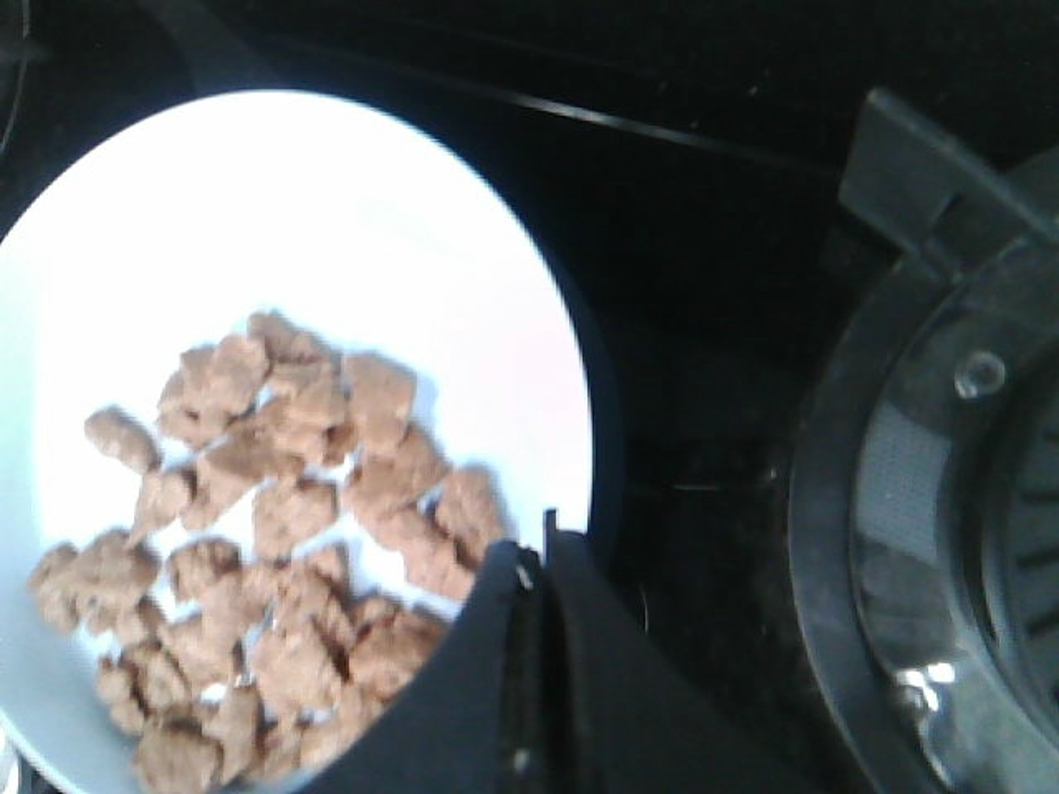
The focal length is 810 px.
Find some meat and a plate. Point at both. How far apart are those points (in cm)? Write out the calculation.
Meat: pixel (265, 497), depth ≈ 21.0 cm
Plate: pixel (331, 230), depth ≈ 21.5 cm
Difference across the image ≈ 7.1 cm
Depth difference = 21.5 − 21.0 = 0.5 cm
Total distance = √(difference across the image² + depth difference²) = √(7.1² + 0.5²) = 7.1 cm
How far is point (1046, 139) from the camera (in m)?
0.180
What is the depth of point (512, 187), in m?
0.208
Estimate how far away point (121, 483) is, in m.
0.226
